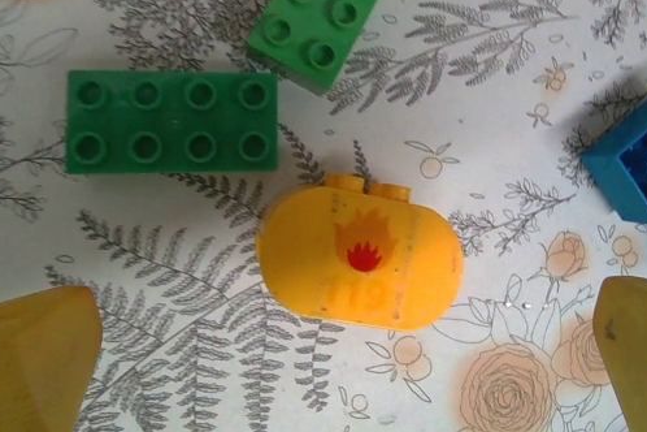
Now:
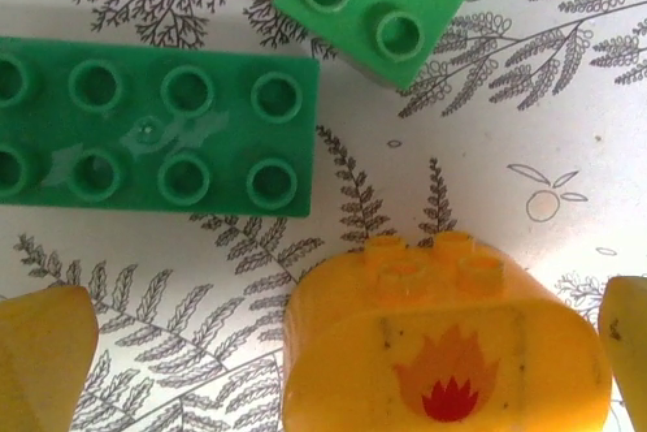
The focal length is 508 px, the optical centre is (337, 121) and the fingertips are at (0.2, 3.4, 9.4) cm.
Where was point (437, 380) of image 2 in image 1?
[358, 241]
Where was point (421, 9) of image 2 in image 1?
[334, 40]
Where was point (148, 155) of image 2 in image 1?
[177, 135]
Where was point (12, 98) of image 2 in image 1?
[95, 103]
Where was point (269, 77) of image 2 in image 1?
[248, 83]
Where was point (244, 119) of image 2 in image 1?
[235, 109]
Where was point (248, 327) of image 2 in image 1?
[240, 266]
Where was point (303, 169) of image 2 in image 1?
[272, 137]
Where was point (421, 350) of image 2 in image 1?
[353, 219]
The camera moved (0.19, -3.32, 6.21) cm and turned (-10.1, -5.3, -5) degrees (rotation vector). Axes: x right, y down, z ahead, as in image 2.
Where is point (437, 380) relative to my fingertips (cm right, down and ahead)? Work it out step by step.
Same point in image 1: (358, 241)
Lens distortion: small
Without the rotation = (358, 241) rotated by (10.1, 5.3, 5) degrees = (398, 153)
Parallax in y = 153 − 380 = -227 px
Pixels from centre = 153 − 121 = 32 px
Depth = (focal length × move down − pixels from centre × move ahead) ÷ parallax = (508 × (-3.32) − 32 × 6.21) ÷ (-227) = (-1686.56 − 198.72) ÷ (-227) = -1885.28 ÷ (-227) = 8.3 cm
Right of the camera = (x − centre x) × depth ÷ focal length = (437 − 337) × 8.3 ÷ 508 = 1.6 cm
Down from the camera = (y − centre y) × depth ÷ focal length = (380 − 121) × 8.3 ÷ 508 = 4.2 cm
From the fingertips = (right, down, depth) − fingertips = (1.6, 4.2, 8.3) − (0.2, 3.4, 9.4) = (1.4, 0.8, -1.1) cm
Would the fingertips close on that exact spot? yes
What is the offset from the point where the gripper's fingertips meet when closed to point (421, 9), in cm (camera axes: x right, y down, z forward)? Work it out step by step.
Same point in image 1: (334, 40)
Lens distortion: small
Without the rotation = (334, 40) rotated by (10.1, 5.3, 5) degrees = (394, -54)
Parallax in y = -54 − 9 = -63 px
Pixels from centre = -54 − 121 = -175 px
Depth = (focal length × move down − pixels from centre × move ahead) ÷ parallax = (508 × (-3.32) − (-175) × 6.21) ÷ (-63) = (-1686.56 − (-1086.75)) ÷ (-63) = -599.81 ÷ (-63) = 9.5 cm
Right of the camera = (x − centre x) × depth ÷ focal length = (421 − 337) × 9.5 ÷ 508 = 1.6 cm
Down from the camera = (y − centre y) × depth ÷ focal length = (9 − 121) × 9.5 ÷ 508 = -2.1 cm
From the fingertips = (right, down, depth) − fingertips = (1.6, -2.1, 9.5) − (0.2, 3.4, 9.4) = (1.4, -5.5, 0.1) cm
Would the fingertips close on that exact spot? no
